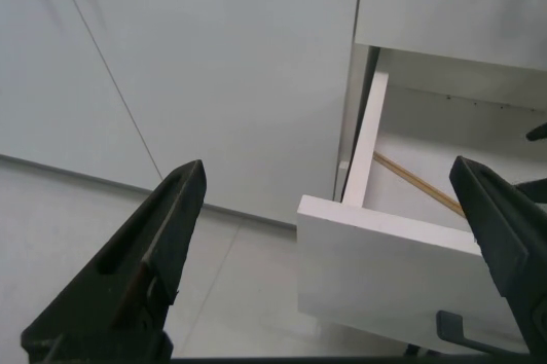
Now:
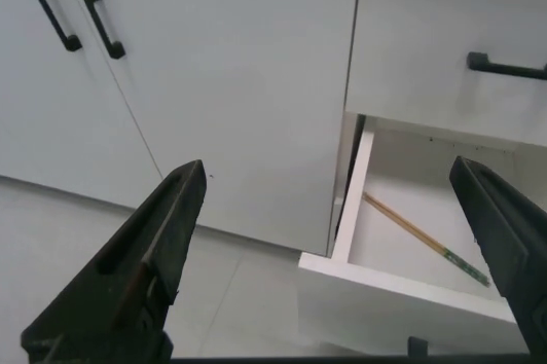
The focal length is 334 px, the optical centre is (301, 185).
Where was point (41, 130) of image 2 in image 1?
[7, 87]
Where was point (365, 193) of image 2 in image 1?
[377, 154]
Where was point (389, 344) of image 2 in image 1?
[410, 323]
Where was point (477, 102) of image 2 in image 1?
[521, 18]
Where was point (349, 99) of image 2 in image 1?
[359, 22]
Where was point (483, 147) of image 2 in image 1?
[509, 106]
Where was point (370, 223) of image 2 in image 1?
[383, 186]
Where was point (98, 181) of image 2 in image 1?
[75, 150]
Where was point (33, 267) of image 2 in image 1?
[7, 247]
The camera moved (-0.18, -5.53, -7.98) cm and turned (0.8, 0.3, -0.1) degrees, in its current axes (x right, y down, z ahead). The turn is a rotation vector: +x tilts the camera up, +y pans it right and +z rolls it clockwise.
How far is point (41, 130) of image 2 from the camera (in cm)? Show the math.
Same point in image 1: (7, 87)
Lens distortion: small
Corrected for the turn = (7, 87) rotated by (-0.8, -0.3, 0.1) degrees = (5, 91)
Parallax in y = 91 - 130 = -39 px
Pixels from centre = 91 - 185 = -94 px
Depth = (focal length * move down - pixels from centre * move ahead) / parallax = (334 * (-5.53) - (-94) * (-7.98)) / (-39) = (-1847.02 - 750.12) / (-39) = -2597.14 / (-39) = 66.6 cm
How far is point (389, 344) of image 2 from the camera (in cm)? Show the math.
Same point in image 1: (410, 323)
Lens distortion: small
Corrected for the turn = (410, 323) rotated by (-0.8, -0.3, 0.1) degrees = (408, 328)
Parallax in x = 408 - 389 = 19 px
Pixels from centre = 408 - 301 = 107 px
Depth = (focal length * move right - pixels from centre * move ahead) / parallax = (334 * (-0.18) - 107 * (-7.98)) / 19 = (-60.12 - (-853.86)) / 19 = 793.74 / 19 = 41.8 cm
